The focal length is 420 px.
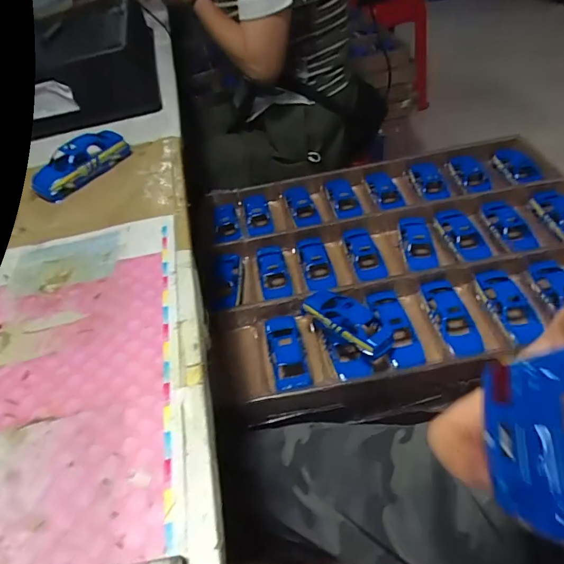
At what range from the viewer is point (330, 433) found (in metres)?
0.510

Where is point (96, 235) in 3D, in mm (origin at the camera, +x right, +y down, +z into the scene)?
(-204, -51, 462)

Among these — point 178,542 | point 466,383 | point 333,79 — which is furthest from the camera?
point 333,79

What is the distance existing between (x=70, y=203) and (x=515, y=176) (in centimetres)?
74.3

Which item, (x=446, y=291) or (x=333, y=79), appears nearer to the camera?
(x=446, y=291)

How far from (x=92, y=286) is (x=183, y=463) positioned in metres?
0.208

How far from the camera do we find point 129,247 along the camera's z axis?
0.438 meters

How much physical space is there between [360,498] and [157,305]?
0.939 feet

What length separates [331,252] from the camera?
0.737 metres

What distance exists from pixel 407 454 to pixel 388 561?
11.2cm

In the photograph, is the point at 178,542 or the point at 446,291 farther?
the point at 446,291

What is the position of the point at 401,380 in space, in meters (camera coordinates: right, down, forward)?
(0.150, 0.124, 0.529)

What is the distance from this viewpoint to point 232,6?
72.9 cm

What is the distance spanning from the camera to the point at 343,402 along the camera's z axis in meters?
0.545

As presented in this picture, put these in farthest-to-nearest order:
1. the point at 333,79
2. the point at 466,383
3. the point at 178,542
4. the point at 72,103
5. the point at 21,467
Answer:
the point at 333,79 → the point at 72,103 → the point at 466,383 → the point at 21,467 → the point at 178,542

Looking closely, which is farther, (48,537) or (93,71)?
(93,71)

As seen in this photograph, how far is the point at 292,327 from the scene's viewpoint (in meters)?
0.608

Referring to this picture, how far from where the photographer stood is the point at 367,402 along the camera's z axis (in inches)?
21.90

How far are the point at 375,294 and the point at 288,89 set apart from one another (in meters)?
0.484

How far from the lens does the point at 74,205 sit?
51.5 centimetres

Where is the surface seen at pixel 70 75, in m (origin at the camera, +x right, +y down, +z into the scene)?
(-0.297, -0.291, 0.592)

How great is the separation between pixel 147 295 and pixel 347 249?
1.330ft

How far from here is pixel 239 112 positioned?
37.82 inches
